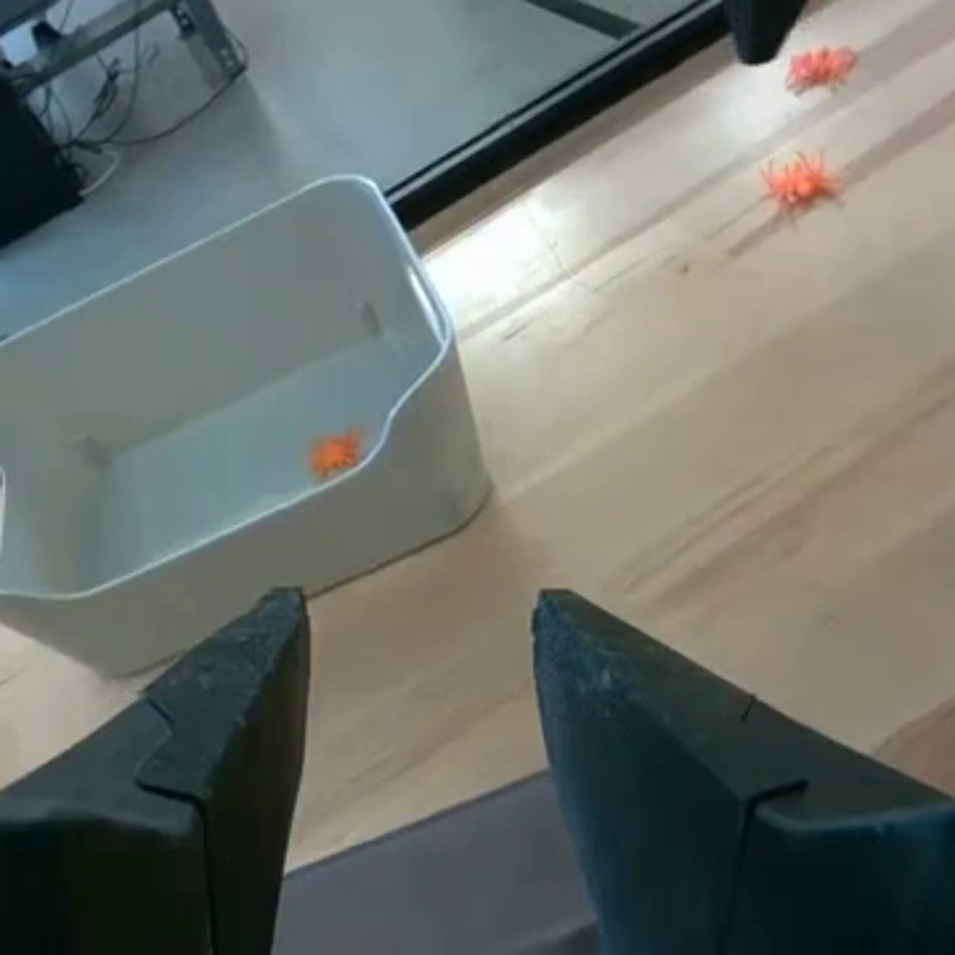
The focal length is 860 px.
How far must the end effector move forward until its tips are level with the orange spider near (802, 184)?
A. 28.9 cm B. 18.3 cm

A

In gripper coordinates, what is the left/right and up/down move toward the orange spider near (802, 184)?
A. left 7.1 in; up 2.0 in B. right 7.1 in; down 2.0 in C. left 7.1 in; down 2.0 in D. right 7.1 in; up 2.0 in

D

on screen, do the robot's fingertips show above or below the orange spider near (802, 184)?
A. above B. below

B

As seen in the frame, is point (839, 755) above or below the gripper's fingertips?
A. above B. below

B

